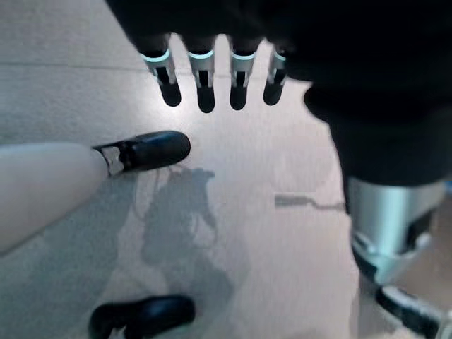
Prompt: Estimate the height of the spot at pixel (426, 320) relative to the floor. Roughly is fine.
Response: 13 cm.

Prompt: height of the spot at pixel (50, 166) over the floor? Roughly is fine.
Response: 24 cm.

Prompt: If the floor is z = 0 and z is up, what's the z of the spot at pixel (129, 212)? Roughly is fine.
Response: 0 cm.

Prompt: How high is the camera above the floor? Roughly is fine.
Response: 47 cm.

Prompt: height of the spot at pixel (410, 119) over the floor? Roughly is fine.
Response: 40 cm.

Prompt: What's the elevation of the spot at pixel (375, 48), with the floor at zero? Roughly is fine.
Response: 41 cm.

